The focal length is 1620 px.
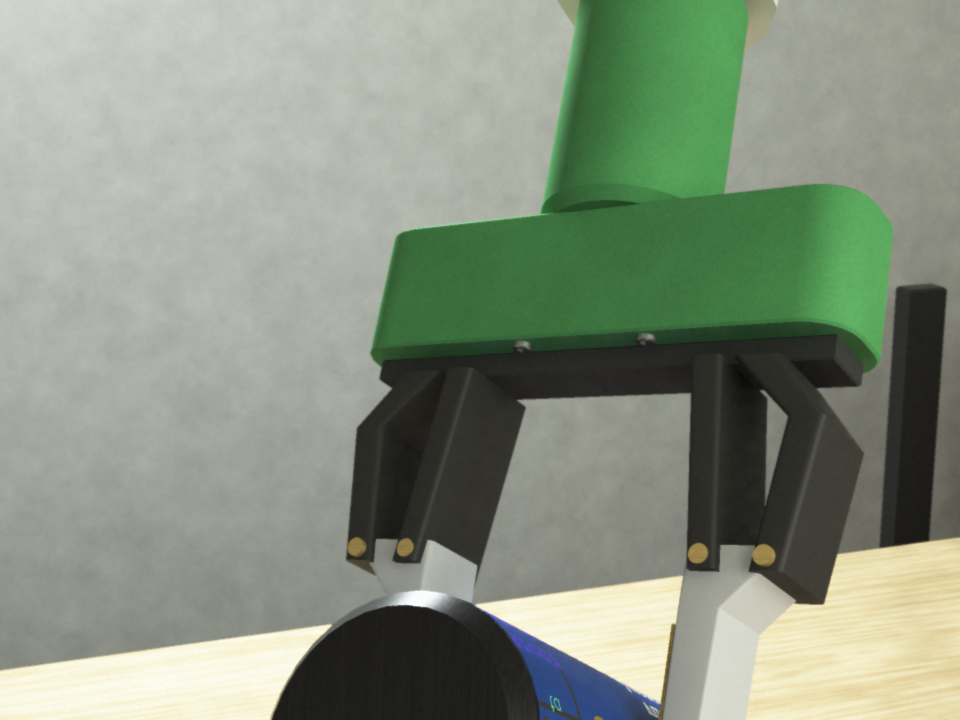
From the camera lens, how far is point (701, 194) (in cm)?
39.9

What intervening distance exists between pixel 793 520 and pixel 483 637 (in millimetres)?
74

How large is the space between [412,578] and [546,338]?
2.61 inches

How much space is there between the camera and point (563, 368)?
396 millimetres

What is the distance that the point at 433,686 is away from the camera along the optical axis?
1.035ft

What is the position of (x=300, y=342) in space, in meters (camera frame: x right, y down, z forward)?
(-0.313, -0.031, 2.837)

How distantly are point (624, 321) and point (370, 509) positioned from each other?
80 millimetres

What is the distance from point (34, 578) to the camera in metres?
2.774

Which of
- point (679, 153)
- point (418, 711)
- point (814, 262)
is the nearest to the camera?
point (418, 711)

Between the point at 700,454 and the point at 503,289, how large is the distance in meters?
0.073

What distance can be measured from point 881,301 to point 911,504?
8.109ft

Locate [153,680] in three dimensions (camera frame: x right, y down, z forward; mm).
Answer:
(-206, 202, 1024)

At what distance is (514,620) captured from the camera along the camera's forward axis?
111.6 cm

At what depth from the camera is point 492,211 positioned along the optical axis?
9.521ft

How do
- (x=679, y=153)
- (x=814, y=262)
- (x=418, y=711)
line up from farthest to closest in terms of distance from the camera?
(x=679, y=153), (x=814, y=262), (x=418, y=711)

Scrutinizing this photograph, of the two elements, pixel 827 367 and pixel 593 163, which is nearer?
pixel 827 367

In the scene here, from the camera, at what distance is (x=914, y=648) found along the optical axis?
1071 millimetres

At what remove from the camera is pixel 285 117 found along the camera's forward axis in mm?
2737

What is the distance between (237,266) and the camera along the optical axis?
9.083ft

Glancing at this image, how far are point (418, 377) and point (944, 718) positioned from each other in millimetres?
667

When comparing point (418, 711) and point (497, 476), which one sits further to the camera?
point (497, 476)

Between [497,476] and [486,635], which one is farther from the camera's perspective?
[497,476]

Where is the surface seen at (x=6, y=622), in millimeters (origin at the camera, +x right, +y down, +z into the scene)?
(-809, 448, 2775)
